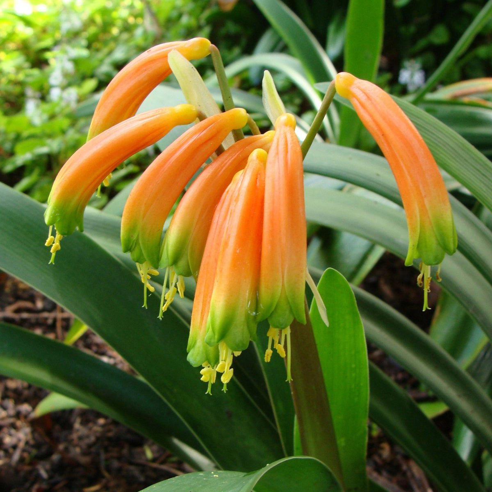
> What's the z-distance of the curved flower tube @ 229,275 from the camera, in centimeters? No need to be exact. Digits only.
14
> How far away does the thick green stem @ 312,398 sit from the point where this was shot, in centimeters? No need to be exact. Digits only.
17
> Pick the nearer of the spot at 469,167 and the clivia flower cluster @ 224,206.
clivia flower cluster @ 224,206
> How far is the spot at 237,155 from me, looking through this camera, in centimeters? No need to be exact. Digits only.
16
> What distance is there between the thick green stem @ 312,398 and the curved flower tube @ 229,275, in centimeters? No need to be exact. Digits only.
5
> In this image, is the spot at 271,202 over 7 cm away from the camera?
Yes
